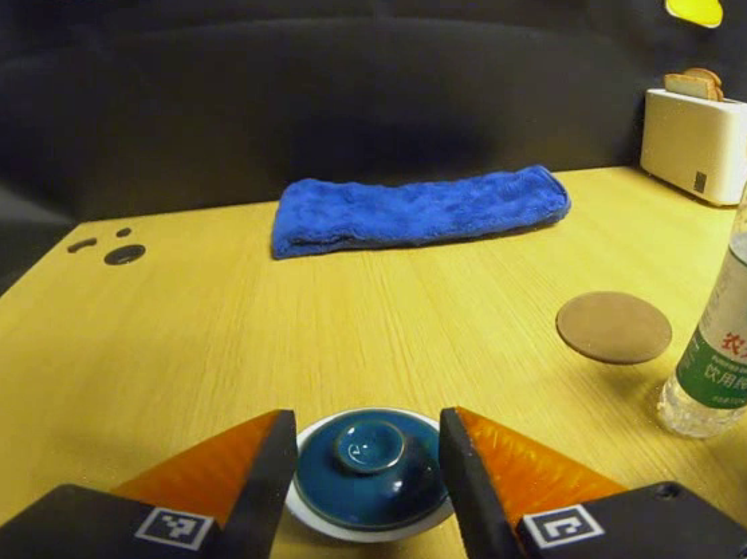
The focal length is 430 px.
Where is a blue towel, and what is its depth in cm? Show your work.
Pixel: (333, 216)
Opposite edges: (275, 220), (566, 193)
Span in pixels = sqrt((566 - 275)^2 + (220 - 193)^2) = 292 px
Actual span: about 33.4 cm
Distance from the camera = focal length * actual span / span in pixels = 430 * 33.4 / 292 = 49.2 cm
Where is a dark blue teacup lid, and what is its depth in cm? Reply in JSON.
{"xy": [369, 477], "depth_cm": 13.0}
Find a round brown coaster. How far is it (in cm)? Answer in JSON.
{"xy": [613, 327], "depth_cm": 27.7}
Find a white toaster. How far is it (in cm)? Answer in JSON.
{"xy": [703, 136], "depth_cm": 43.6}
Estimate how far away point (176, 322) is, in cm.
34.6
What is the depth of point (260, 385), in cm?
26.9
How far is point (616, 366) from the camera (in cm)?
24.0
